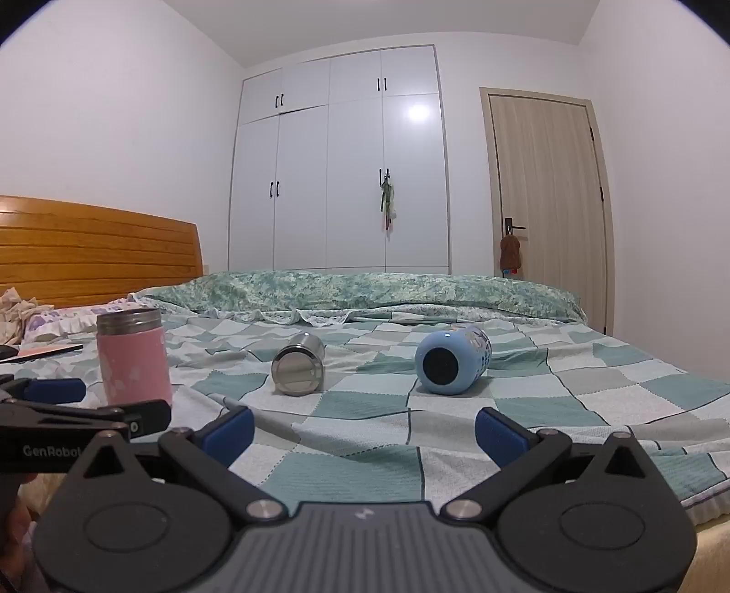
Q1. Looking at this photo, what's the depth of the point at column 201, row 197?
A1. about 2.18 m

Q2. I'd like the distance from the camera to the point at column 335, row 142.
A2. about 2.26 m

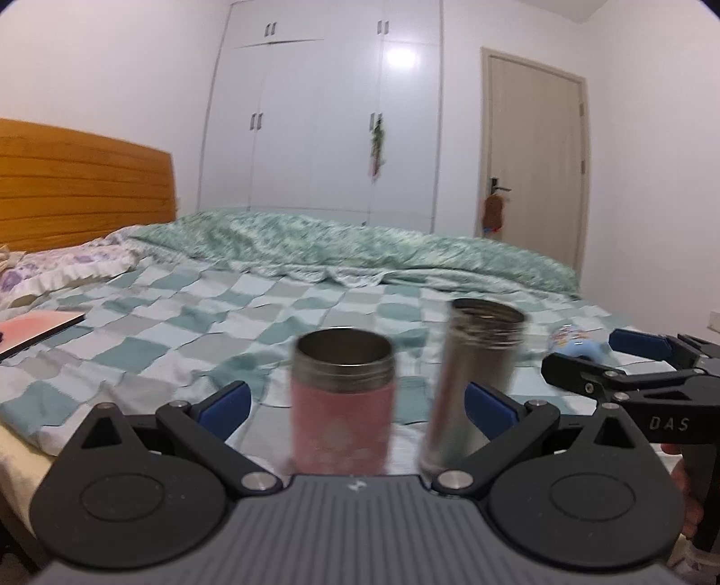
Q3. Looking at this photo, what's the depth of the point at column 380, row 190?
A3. about 2.16 m

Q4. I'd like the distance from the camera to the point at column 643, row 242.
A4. about 1.48 m

